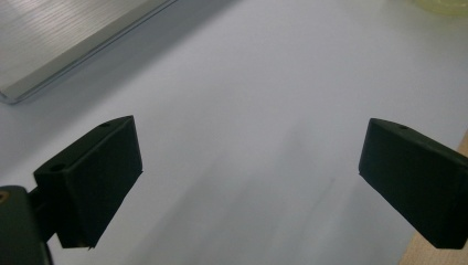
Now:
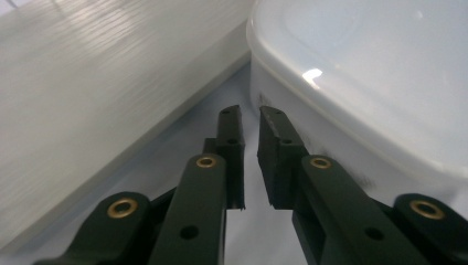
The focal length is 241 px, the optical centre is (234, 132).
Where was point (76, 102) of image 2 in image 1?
[57, 12]
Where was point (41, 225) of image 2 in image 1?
[30, 80]
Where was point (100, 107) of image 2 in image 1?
[76, 14]
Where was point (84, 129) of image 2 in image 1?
[63, 26]
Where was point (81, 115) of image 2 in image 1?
[61, 19]
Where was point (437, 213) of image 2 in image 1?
on the gripper
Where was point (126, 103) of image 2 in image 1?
[94, 11]
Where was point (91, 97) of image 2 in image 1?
[68, 9]
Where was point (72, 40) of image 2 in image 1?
out of view
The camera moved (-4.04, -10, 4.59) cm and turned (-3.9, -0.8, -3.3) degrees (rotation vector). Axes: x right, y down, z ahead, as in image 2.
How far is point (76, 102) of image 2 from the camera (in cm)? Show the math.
Same point in image 1: (57, 12)
Lens distortion: small
Without the rotation = (57, 12) rotated by (3.9, 0.8, 3.3) degrees = (63, -18)
Parallax in y = -18 − 102 = -120 px
Pixels from centre = -18 − 132 = -150 px
Depth = (focal length × move down − pixels from centre × move ahead) ÷ parallax = (241 × (-10) − (-150) × 4.59) ÷ (-120) = (-2410 − (-688.5)) ÷ (-120) = -1721.5 ÷ (-120) = 14.3 cm
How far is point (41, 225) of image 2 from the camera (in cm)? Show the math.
Same point in image 1: (30, 80)
Lens distortion: small
Without the rotation = (30, 80) rotated by (3.9, 0.8, 3.3) degrees = (36, 52)
Parallax in y = 52 − 225 = -173 px
Pixels from centre = 52 − 132 = -80 px
Depth = (focal length × move down − pixels from centre × move ahead) ÷ parallax = (241 × (-10) − (-80) × 4.59) ÷ (-173) = (-2410 − (-367.2)) ÷ (-173) = -2042.8 ÷ (-173) = 11.8 cm
